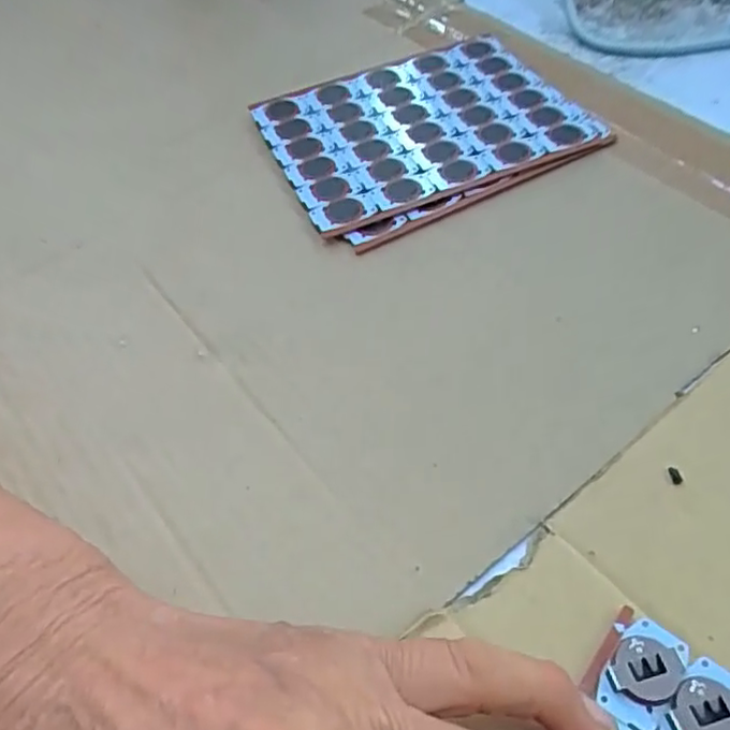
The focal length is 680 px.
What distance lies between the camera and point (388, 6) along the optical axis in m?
0.46

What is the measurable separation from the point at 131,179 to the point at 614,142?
251mm

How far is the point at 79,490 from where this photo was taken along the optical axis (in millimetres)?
241

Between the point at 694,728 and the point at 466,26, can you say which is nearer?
the point at 694,728

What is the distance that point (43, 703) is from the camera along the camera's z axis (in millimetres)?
151

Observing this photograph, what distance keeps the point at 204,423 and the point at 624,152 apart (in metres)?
0.25

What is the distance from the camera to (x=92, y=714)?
14.9 cm

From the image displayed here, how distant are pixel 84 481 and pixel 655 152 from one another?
31.0 cm

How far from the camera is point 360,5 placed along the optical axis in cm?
44.0

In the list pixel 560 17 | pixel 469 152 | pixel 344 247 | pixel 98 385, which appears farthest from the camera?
pixel 560 17

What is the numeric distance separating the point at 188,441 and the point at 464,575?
11.2 centimetres

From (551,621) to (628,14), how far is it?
388mm

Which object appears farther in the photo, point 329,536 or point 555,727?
point 329,536

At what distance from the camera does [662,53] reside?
401 millimetres

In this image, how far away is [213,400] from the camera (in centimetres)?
26.4

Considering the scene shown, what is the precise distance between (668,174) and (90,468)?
0.979 feet

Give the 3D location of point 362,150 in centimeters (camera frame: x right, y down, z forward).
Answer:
(-0.1, -11.0, 34.6)

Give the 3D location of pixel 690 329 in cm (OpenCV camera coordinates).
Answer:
(13.0, -1.4, 27.0)

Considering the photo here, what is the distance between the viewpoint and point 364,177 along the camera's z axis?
0.33 metres

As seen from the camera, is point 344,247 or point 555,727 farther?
point 344,247

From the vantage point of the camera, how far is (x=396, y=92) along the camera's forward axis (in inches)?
15.10

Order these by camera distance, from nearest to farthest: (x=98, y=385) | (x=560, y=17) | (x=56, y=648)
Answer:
(x=56, y=648) → (x=98, y=385) → (x=560, y=17)

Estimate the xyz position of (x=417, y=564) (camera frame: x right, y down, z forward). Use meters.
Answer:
(0.017, 0.065, 0.219)
